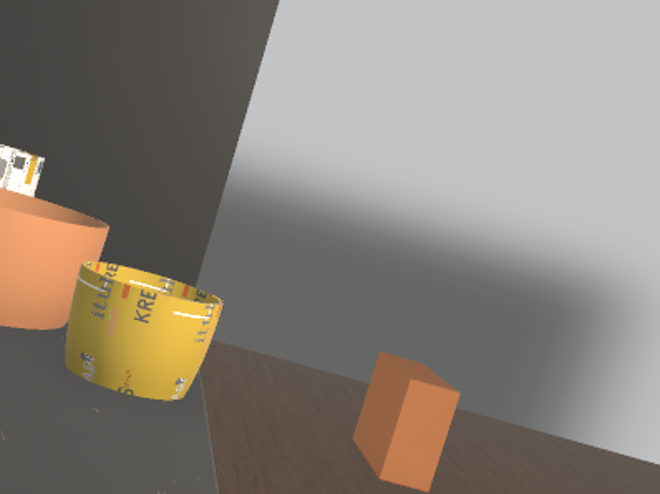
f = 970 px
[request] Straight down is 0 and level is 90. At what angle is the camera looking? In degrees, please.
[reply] 88 deg.
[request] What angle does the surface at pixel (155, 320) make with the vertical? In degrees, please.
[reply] 2 deg.
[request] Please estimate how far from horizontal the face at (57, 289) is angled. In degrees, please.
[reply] 80 deg.
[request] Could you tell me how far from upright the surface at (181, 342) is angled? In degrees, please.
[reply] 4 deg.
